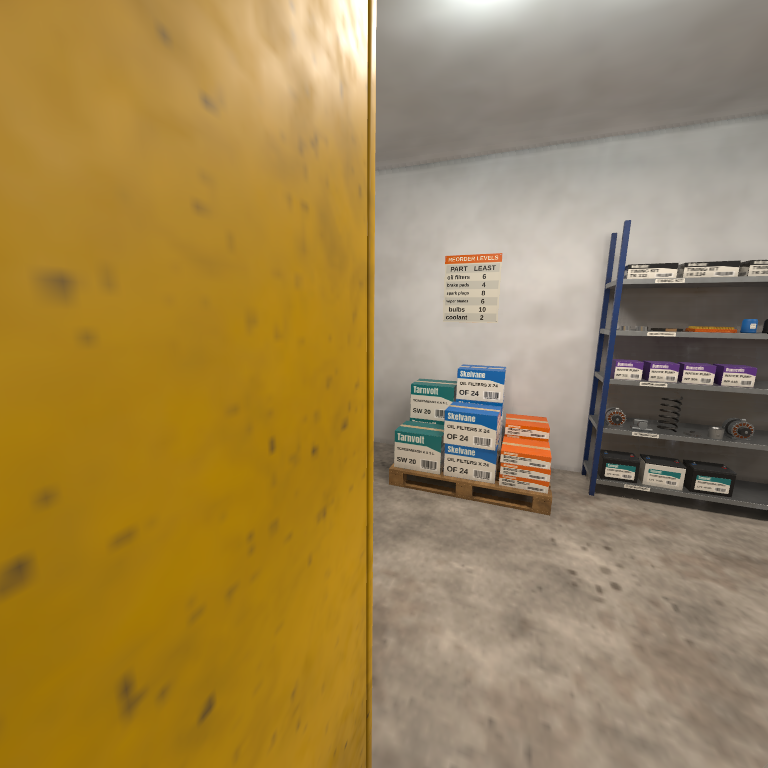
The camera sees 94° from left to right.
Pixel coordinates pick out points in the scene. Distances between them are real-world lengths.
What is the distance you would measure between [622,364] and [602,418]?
41.5cm

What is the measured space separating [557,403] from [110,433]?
3421 mm

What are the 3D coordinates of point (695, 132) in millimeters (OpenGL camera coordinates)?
(2197, 1774, -2491)

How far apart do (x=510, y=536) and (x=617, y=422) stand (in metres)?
1.222

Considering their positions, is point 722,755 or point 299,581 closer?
point 299,581

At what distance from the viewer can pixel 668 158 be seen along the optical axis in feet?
8.425

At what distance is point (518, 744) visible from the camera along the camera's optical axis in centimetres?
114.1

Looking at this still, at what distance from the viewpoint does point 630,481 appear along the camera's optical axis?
8.720 ft

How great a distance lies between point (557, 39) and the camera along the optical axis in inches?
68.55

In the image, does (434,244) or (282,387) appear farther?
(434,244)

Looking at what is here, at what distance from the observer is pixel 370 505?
337 millimetres

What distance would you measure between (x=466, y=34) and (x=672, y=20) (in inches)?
36.59

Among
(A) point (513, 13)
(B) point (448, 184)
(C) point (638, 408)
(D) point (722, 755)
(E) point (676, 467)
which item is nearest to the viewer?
(D) point (722, 755)

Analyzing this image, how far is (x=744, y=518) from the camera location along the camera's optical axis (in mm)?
2453

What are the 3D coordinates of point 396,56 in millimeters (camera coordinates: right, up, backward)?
(66, 1732, -1868)

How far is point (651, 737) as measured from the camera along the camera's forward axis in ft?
3.819

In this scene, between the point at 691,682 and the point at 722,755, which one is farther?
the point at 691,682

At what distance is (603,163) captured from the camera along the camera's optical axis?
2.711 metres

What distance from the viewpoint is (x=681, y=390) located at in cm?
277.9

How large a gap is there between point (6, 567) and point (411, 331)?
3468 millimetres

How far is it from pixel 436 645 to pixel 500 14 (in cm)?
279.0

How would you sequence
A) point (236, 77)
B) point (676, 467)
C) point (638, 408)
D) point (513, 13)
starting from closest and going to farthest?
point (236, 77) < point (513, 13) < point (676, 467) < point (638, 408)

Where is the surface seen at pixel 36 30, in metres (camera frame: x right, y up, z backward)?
(-0.089, 0.091, -0.091)
